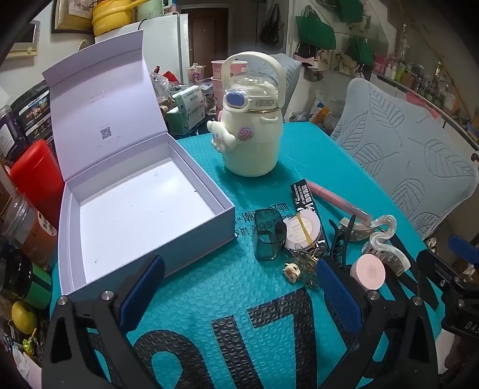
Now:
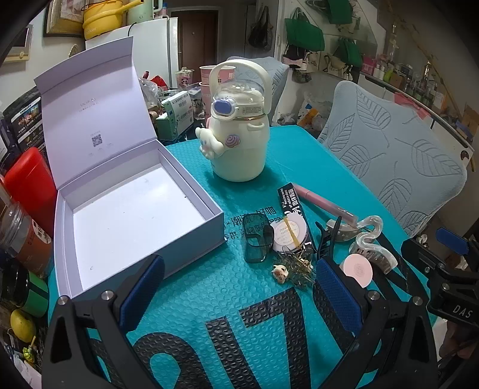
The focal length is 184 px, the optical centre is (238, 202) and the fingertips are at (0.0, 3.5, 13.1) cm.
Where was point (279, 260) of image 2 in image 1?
[291, 258]
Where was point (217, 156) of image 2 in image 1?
[229, 150]
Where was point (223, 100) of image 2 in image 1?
[236, 92]
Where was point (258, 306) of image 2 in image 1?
[267, 306]
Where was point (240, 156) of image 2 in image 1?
[253, 151]
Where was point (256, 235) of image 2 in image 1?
[267, 232]
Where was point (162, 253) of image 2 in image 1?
[166, 251]
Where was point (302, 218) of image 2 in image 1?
[316, 216]
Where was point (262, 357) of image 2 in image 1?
[268, 359]
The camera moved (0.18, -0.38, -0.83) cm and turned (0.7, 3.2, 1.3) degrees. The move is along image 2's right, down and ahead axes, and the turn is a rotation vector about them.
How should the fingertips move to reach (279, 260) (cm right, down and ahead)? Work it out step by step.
Same point in image 1: (291, 258)
Lens distortion: small
Without the rotation = (291, 258) rotated by (-0.7, -3.2, -1.3) degrees = (281, 259)
Shift in x = 281 - 279 = 2 px, too small to triangulate
Depth by eye: about 21.8 cm
Right of the camera: about 5.1 cm
Down from the camera: about 7.3 cm
From the fingertips = (right, down, depth) - fingertips = (5.1, 7.3, 21.8) - (0.0, 3.5, 13.1) = (5.1, 3.8, 8.7) cm
If I closed now, would that point be between the fingertips? no
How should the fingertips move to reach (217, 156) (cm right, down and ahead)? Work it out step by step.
Same point in image 1: (229, 150)
Lens distortion: small
Without the rotation = (229, 150) rotated by (-0.7, -3.2, -1.3) degrees = (218, 153)
Shift in y = 153 - 156 = -3 px, too small to triangulate
Depth by eye: about 26.6 cm
Right of the camera: about -3.1 cm
Down from the camera: about -6.8 cm
From the fingertips = (right, down, depth) - fingertips = (-3.1, -6.8, 26.6) - (0.0, 3.5, 13.1) = (-3.1, -10.3, 13.5) cm
If I closed now, would that point be between the fingertips? no
